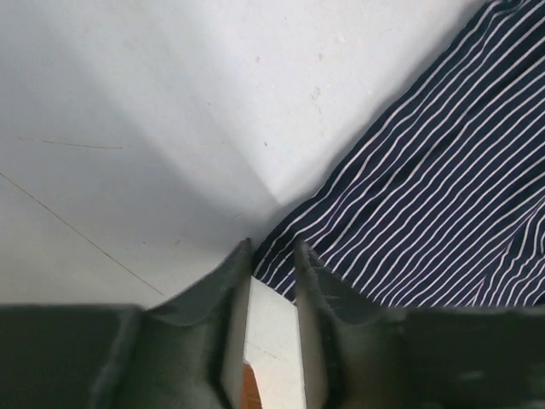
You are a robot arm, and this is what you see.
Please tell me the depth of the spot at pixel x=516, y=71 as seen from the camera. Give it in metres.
I'd estimate 0.150 metres.

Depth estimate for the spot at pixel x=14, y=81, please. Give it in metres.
Looks like 0.112 metres.

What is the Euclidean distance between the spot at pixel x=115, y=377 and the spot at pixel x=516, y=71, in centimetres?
Just about 18.9 centimetres.

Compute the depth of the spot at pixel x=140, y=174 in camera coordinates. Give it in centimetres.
The depth is 13.2 centimetres.

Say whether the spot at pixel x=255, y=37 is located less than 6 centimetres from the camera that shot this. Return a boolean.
False

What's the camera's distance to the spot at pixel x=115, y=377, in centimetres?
3.2 centimetres or so.

